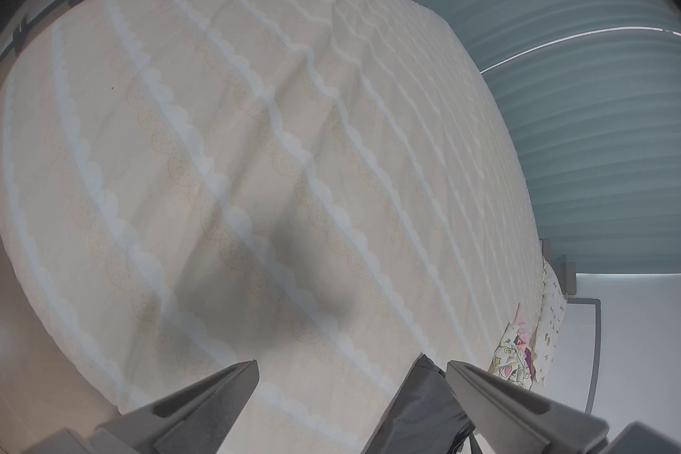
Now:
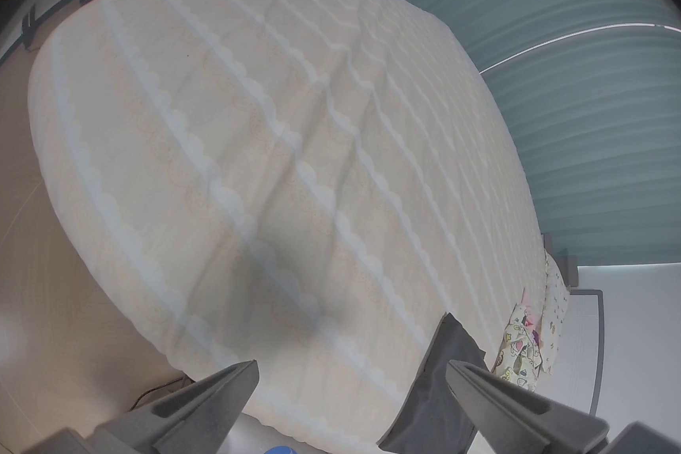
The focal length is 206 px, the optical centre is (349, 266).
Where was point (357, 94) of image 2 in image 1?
[315, 106]
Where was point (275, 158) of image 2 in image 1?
[197, 209]
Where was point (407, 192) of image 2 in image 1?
[377, 226]
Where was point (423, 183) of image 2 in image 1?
[399, 211]
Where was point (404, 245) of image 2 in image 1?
[369, 291]
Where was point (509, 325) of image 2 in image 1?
[500, 347]
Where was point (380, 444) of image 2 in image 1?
out of view
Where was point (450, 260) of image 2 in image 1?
[429, 297]
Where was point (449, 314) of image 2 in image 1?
[424, 358]
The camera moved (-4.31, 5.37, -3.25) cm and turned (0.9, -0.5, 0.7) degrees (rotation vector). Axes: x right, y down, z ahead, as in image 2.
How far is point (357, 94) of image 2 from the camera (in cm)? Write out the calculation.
Match in image 1: (315, 106)
Lens distortion: too large to triangulate
Depth by eye ≈ 20.4 cm
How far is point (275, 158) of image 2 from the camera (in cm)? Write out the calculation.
Match in image 1: (197, 209)
Lens distortion: too large to triangulate
Depth by eye ≈ 15.4 cm
